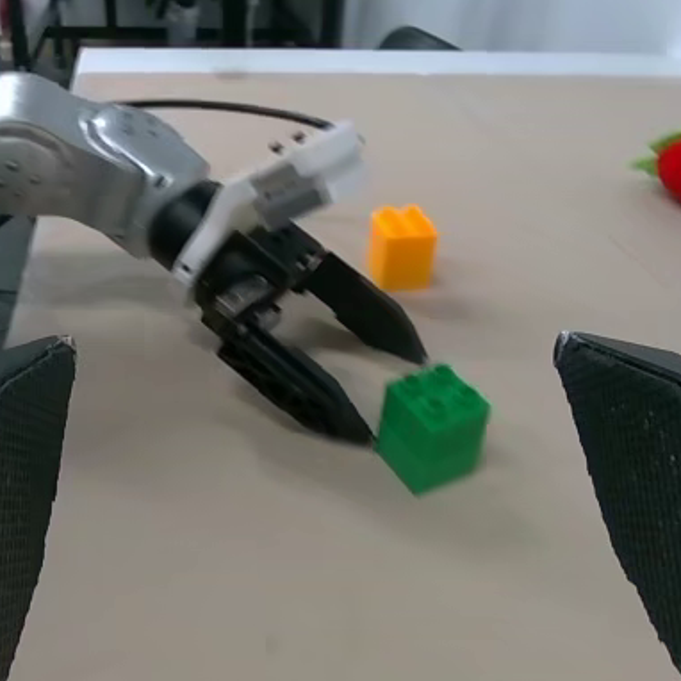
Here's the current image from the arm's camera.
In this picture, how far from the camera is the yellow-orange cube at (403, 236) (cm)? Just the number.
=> 38.3
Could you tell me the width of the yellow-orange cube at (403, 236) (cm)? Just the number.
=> 3.6
